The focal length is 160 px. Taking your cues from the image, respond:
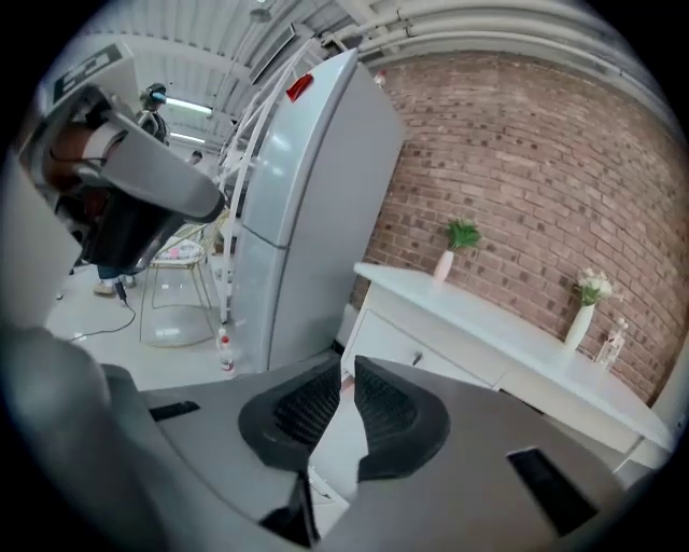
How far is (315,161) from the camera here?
480mm

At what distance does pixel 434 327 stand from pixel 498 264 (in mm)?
621

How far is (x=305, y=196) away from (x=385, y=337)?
0.500 m

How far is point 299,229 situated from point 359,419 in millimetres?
646

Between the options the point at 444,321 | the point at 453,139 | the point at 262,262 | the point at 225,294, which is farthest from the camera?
the point at 225,294

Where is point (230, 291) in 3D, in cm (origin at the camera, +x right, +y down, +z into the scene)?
(-77.7, 11.2, 94.1)

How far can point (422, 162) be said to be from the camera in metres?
0.778

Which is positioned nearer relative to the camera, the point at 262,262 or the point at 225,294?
the point at 262,262

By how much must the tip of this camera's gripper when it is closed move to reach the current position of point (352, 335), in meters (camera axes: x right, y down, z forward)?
(0.019, 0.104, 0.295)

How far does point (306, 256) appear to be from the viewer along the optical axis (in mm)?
633

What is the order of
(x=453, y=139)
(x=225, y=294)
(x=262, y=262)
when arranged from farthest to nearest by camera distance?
(x=225, y=294) → (x=453, y=139) → (x=262, y=262)

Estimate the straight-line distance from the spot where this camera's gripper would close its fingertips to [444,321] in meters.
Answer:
0.244

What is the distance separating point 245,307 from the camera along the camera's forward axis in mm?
725

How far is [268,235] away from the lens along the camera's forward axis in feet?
1.786

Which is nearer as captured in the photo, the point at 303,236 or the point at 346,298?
the point at 303,236

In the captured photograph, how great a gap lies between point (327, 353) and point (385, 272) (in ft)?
3.035

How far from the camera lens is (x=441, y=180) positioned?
722mm

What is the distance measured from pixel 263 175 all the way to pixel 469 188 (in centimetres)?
99.0

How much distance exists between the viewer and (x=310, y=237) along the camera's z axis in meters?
0.610

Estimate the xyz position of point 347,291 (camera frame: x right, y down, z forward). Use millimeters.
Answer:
(-3, 104, 991)

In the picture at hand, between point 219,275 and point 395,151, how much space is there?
1524 millimetres

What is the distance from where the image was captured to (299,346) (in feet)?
2.763

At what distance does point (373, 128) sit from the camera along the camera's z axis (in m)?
0.581

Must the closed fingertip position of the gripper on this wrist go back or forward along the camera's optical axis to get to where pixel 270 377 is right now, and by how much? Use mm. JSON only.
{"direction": "back", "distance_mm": 37}

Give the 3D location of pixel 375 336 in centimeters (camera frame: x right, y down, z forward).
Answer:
(6.4, 14.4, 35.9)

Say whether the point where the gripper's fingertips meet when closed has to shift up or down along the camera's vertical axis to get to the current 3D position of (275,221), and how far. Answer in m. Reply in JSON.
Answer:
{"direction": "up", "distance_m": 0.237}

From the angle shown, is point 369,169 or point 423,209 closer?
point 369,169
